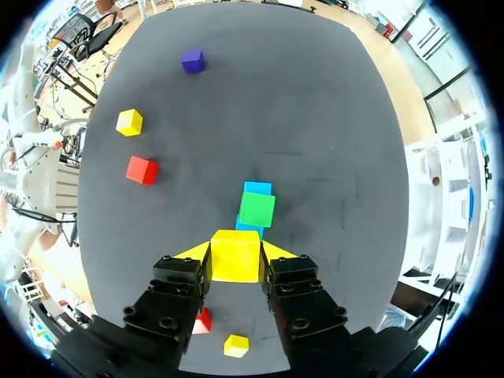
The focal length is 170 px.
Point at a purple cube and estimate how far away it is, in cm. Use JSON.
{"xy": [193, 61], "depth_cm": 20.0}
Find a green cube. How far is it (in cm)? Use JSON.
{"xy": [256, 206], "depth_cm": 15.0}
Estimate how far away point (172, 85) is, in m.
0.22
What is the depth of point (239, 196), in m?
0.21
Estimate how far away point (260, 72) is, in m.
0.23
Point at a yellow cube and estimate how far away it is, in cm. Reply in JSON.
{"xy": [130, 120], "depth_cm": 18.4}
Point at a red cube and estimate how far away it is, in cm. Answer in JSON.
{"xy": [142, 171], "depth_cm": 17.9}
